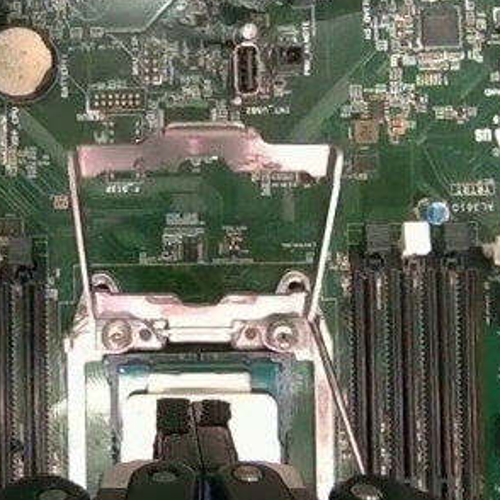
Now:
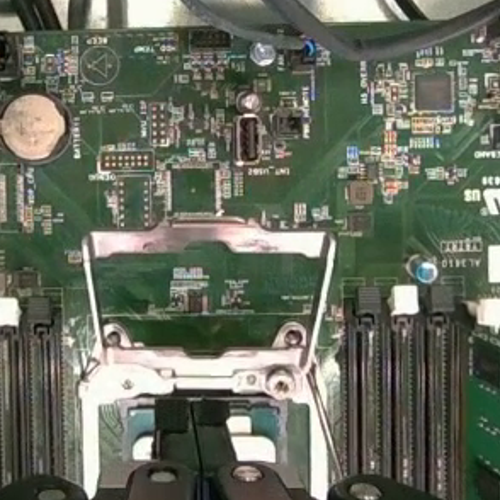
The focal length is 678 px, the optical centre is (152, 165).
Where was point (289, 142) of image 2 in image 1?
[289, 79]
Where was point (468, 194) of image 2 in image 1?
[479, 134]
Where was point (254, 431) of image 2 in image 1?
[254, 388]
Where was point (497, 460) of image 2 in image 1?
out of view
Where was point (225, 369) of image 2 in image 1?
[223, 319]
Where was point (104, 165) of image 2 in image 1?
[93, 105]
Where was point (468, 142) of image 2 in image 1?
[478, 79]
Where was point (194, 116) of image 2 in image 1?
[189, 52]
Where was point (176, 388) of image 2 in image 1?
[169, 342]
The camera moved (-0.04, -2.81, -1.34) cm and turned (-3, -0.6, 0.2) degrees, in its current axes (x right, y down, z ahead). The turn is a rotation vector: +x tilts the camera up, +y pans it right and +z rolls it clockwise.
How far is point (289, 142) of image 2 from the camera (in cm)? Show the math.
Same point in image 1: (289, 79)
Lens distortion: small
Corrected for the turn = (289, 79) rotated by (3, 0.6, -0.2) degrees = (297, 42)
Shift in y = 42 - 142 = -100 px
Pixels from centre = 42 - 165 = -123 px
Depth = (focal length · move down - pixels from centre · move ahead) / shift = (678 · (-2.81) - (-123) · (-1.34)) / (-100) = (-1905.18 - 164.82) / (-100) = -2070 / (-100) = 20.7 cm
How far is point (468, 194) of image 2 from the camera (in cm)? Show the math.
Same point in image 1: (479, 134)
Lens distortion: small
Corrected for the turn = (479, 134) rotated by (3, 0.6, -0.2) degrees = (489, 97)
Shift in y = 97 - 194 = -97 px
Pixels from centre = 97 - 165 = -68 px
Depth = (focal length · move down - pixels from centre · move ahead) / shift = (678 · (-2.81) - (-68) · (-1.34)) / (-97) = (-1905.18 - 91.12) / (-97) = -1996.3 / (-97) = 20.6 cm
